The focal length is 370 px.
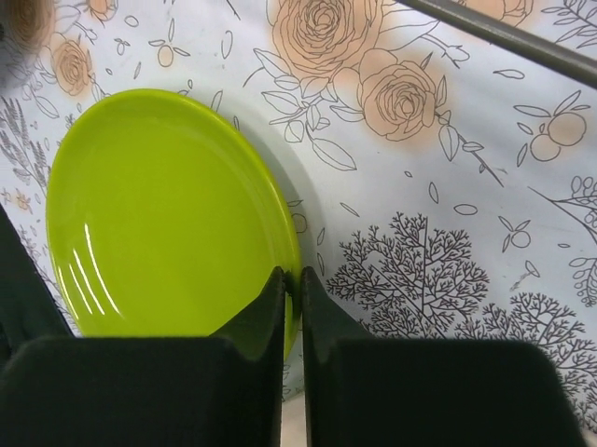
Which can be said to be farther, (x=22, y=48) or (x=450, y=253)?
(x=22, y=48)

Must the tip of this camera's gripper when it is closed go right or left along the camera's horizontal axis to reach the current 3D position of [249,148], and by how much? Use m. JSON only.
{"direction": "left", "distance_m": 0.018}

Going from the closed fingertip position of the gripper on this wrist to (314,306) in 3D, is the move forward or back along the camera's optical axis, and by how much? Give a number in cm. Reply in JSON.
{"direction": "back", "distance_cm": 5.0}

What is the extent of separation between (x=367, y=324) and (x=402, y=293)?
0.021 meters

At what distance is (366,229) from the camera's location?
0.470ft

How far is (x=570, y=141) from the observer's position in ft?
0.365

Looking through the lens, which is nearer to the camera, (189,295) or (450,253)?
(450,253)

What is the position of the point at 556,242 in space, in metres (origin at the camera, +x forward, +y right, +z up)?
(0.118, 0.084, -0.005)

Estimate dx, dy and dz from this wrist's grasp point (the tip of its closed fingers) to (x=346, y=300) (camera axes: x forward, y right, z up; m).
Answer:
(0.003, 0.021, -0.011)

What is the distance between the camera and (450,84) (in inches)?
4.79

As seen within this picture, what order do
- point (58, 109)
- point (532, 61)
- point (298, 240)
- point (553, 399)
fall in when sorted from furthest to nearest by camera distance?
point (58, 109) > point (298, 240) > point (532, 61) > point (553, 399)

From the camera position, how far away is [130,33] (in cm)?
17.1

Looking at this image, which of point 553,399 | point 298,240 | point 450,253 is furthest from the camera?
point 298,240

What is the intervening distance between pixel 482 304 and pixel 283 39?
12.5 cm

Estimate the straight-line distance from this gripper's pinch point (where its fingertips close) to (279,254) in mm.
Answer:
11

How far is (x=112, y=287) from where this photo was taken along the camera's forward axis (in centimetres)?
20.1

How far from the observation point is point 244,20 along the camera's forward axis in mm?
147

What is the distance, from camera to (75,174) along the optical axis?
188 mm

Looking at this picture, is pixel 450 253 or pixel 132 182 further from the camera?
pixel 132 182

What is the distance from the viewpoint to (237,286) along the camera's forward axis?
167 millimetres

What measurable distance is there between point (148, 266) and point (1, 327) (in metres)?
0.173

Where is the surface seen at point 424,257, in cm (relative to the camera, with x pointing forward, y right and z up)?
(13.6, 4.7, -1.1)

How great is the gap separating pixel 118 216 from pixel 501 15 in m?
0.184

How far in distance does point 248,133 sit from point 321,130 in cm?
3.3

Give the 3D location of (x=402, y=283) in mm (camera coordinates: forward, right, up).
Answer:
(142, 40, -22)

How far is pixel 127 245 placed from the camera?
0.190 m

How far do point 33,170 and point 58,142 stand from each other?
0.032 meters
